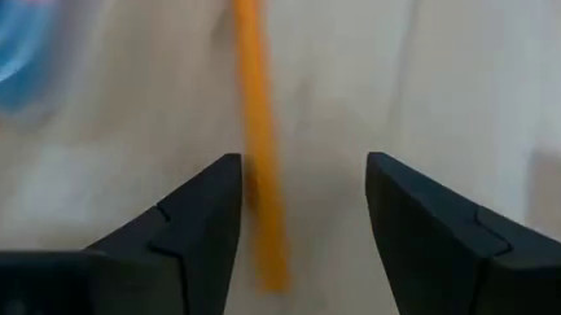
[request] is the orange pencil located at <250, 58> on the gripper's right side
[reply] no
